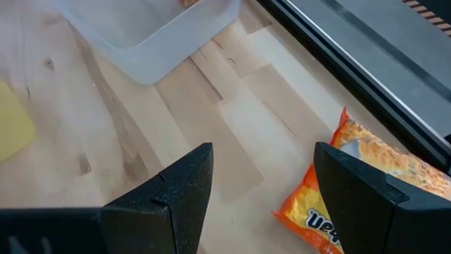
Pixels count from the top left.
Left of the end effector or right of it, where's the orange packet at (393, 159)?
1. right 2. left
1.
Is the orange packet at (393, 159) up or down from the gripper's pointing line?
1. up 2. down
2.
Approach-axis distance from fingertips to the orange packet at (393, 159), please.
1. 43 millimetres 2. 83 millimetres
2.
